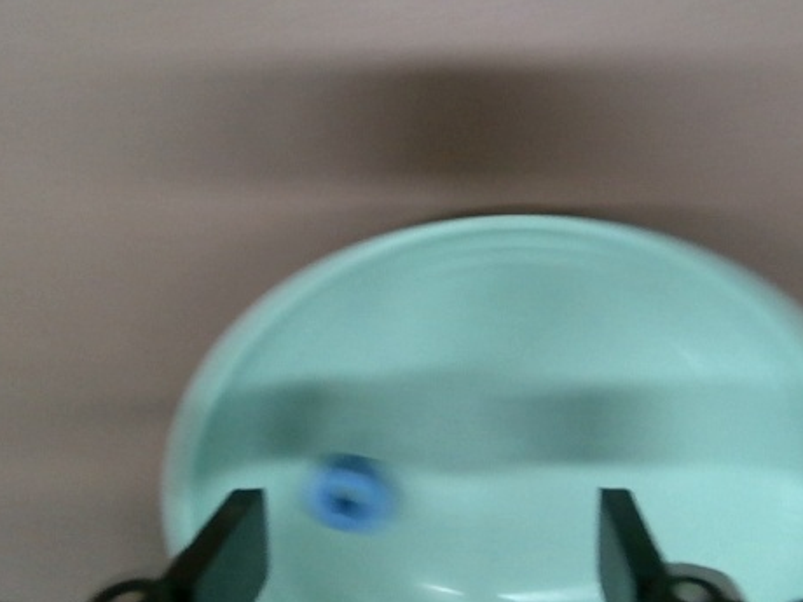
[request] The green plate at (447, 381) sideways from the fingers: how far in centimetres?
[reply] Should be 0.2 cm right.
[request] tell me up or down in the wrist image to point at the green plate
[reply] Up.
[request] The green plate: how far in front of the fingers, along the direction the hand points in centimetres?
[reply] Something like 4.2 cm.
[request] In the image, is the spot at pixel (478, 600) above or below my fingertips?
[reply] In the image, the spot at pixel (478, 600) is below the fingertips.
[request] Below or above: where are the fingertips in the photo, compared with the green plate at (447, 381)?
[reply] In the photo, the fingertips are below the green plate at (447, 381).
